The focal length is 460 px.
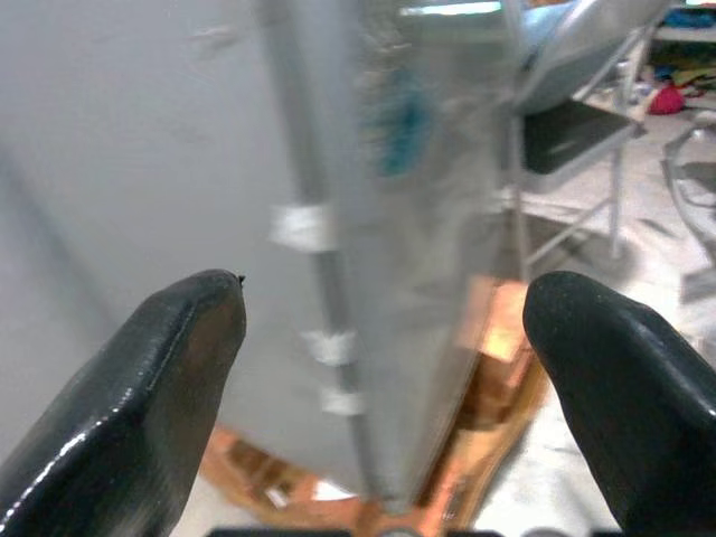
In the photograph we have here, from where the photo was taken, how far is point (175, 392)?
0.07 metres

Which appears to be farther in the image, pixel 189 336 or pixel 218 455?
pixel 218 455

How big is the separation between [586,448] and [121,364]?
0.08m

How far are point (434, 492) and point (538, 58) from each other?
719 mm

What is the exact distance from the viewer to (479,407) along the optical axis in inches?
34.86

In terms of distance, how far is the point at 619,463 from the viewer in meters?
0.07

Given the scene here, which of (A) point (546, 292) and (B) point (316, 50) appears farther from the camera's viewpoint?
(B) point (316, 50)

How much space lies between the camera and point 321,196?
27.4 centimetres

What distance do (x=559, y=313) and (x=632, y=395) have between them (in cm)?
2.3

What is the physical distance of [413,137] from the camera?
352 millimetres

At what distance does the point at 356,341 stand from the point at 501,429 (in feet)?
2.03

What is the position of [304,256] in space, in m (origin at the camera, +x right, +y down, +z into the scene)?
(-0.038, -0.008, 0.308)

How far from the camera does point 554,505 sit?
0.78 m

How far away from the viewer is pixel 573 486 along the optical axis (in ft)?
2.61

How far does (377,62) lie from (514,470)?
784mm

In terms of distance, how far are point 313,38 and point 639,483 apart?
23.1 centimetres

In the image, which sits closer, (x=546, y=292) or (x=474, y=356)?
(x=546, y=292)

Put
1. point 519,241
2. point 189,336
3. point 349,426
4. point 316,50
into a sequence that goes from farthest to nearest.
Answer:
point 519,241 > point 349,426 > point 316,50 > point 189,336

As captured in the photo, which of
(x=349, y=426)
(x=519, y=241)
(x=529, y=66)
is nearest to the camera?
(x=349, y=426)

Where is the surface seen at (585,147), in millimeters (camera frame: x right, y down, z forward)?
(453, -244, 918)

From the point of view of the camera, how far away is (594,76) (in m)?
1.02

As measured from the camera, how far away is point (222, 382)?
92mm

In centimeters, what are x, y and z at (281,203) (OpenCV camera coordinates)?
(-5.0, -4.1, 28.6)
